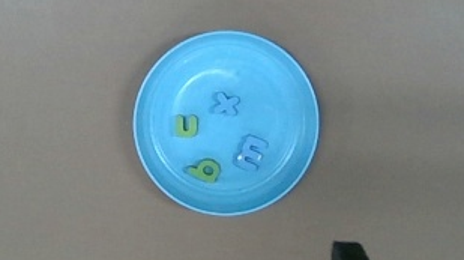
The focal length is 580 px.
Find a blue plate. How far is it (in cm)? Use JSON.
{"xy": [289, 83], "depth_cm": 64.2}
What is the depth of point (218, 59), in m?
0.643
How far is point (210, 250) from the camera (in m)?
0.657
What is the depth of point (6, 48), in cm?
64.3
